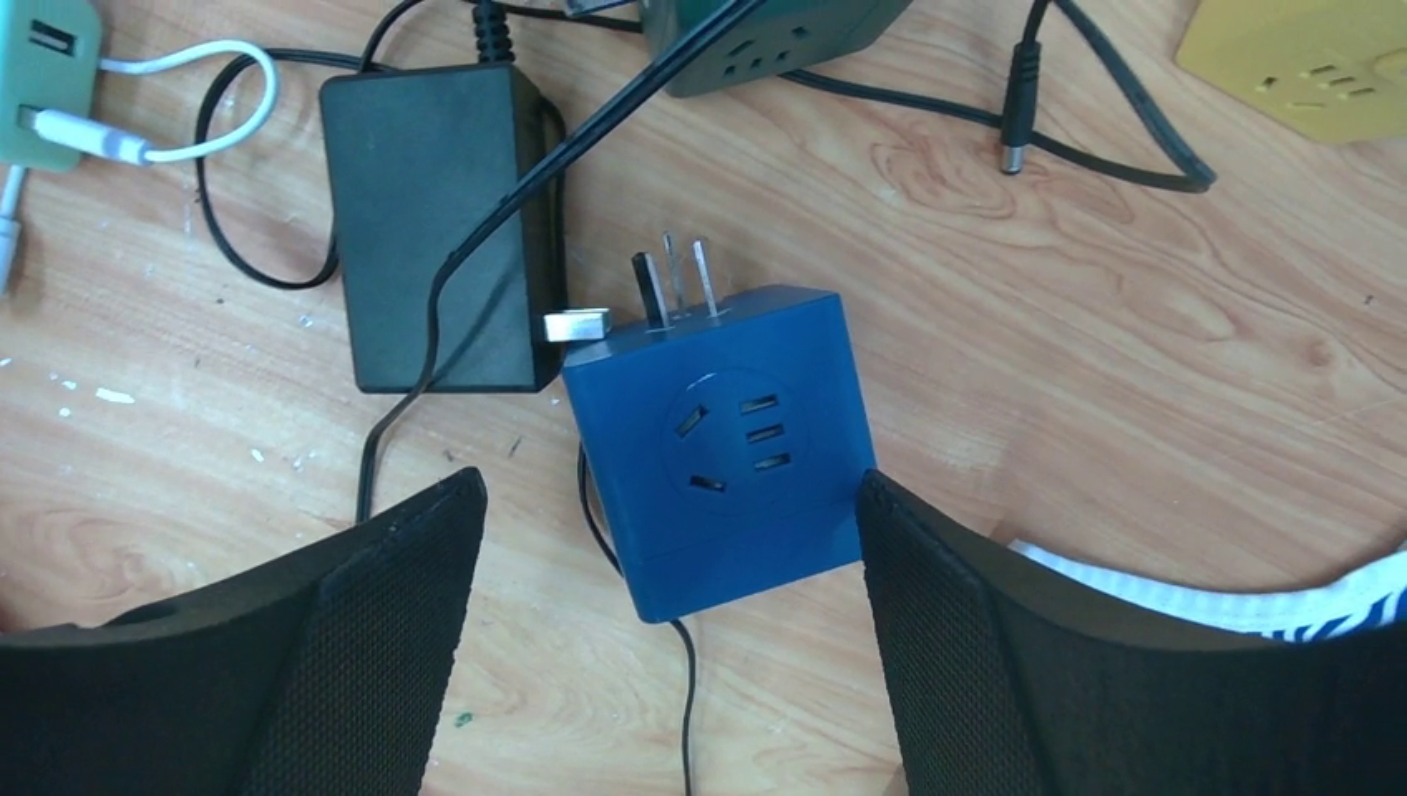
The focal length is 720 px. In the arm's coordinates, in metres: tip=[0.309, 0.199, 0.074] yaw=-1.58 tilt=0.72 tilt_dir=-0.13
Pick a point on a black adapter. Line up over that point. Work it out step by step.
Black adapter: at (437, 133)
Going straight down, the gripper lands at: (668, 487)
Offset right in the image ≈ -0.049 m
Offset up in the image ≈ 0.075 m
Image right, in the arm's axes = (cos(yaw), sin(yaw)) = (cos(-1.58), sin(-1.58)) = (-0.009, -1.000)
Image up, in the arm's axes = (-sin(yaw), cos(yaw)) = (1.000, -0.009)
Move = offset right * image right + offset up * image up = -0.049 * (-0.009, -1.000) + 0.075 * (1.000, -0.009) = (0.075, 0.048) m
Goal = tip + move = (0.309, 0.199) + (0.075, 0.048) = (0.384, 0.247) m
Distance to move = sqrt(0.075^2 + 0.048^2) = 0.089 m
Lined up before moving (within 0.02 m)? 0.089 >= 0.02, so no
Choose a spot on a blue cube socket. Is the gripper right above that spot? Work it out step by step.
Blue cube socket: at (715, 398)
Going straight down, the gripper lands at: (668, 487)
Offset right in the image ≈ 0.010 m
Offset up in the image ≈ 0.019 m
Image right, in the arm's axes = (cos(yaw), sin(yaw)) = (cos(-1.58), sin(-1.58)) = (-0.009, -1.000)
Image up, in the arm's axes = (-sin(yaw), cos(yaw)) = (1.000, -0.009)
Move = offset right * image right + offset up * image up = 0.010 * (-0.009, -1.000) + 0.019 * (1.000, -0.009) = (0.019, -0.010) m
Goal = tip + move = (0.309, 0.199) + (0.019, -0.010) = (0.328, 0.189) m
Distance to move = sqrt(0.019^2 + (-0.010)^2) = 0.021 m
Lined up (within 0.02 m)? 0.021 >= 0.02, so no
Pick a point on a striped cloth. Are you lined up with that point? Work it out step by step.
Striped cloth: at (1361, 604)
Going straight down, the gripper lands at: (668, 487)
Offset right in the image ≈ 0.236 m
Offset up in the image ≈ -0.064 m
Image right, in the arm's axes = (cos(yaw), sin(yaw)) = (cos(-1.58), sin(-1.58)) = (-0.009, -1.000)
Image up, in the arm's axes = (-sin(yaw), cos(yaw)) = (1.000, -0.009)
Move = offset right * image right + offset up * image up = 0.236 * (-0.009, -1.000) + (-0.064) * (1.000, -0.009) = (-0.066, -0.235) m
Goal = tip + move = (0.309, 0.199) + (-0.066, -0.235) = (0.243, -0.036) m
Distance to move = sqrt((-0.066)^2 + (-0.235)^2) = 0.244 m
Lined up (within 0.02 m)? 0.244 >= 0.02, so no
